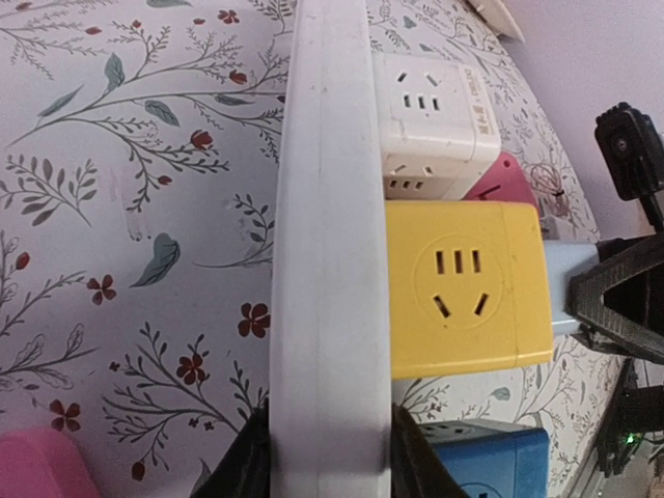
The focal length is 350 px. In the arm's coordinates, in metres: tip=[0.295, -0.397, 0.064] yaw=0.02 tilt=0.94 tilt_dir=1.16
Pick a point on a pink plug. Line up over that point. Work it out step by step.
Pink plug: at (503, 184)
Going straight down, the gripper lands at: (330, 423)
Error right in the image ≈ 0.162 m
Error up in the image ≈ 0.146 m
Image right, in the arm's axes = (cos(yaw), sin(yaw)) = (cos(0.02), sin(0.02)) = (1.000, 0.020)
Image up, in the arm's axes = (-sin(yaw), cos(yaw)) = (-0.020, 1.000)
Move = error right × image right + error up × image up = 0.162 × (1.000, 0.020) + 0.146 × (-0.020, 1.000) = (0.159, 0.149) m
Target = tip + move = (0.295, -0.397) + (0.159, 0.149) = (0.454, -0.248) m
Length of the move = √(0.159² + 0.149²) = 0.218 m
Lined up before the move (within 0.02 m)? 0.218 ≥ 0.02, so no
